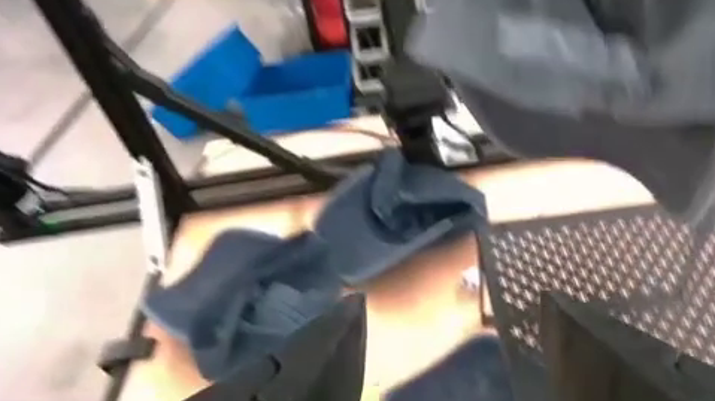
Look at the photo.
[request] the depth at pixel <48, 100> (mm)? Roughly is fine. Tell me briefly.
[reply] Pixel <48, 100> sits about 3254 millimeters away.
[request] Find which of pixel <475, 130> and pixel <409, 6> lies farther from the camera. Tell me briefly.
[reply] Pixel <475, 130>, I'd say.
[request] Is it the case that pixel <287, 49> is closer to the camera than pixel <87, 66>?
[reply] No
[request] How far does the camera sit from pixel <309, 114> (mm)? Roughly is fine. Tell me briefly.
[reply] About 2368 millimeters.
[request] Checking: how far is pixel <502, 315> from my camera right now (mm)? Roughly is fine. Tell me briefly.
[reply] 358 millimeters from the camera.
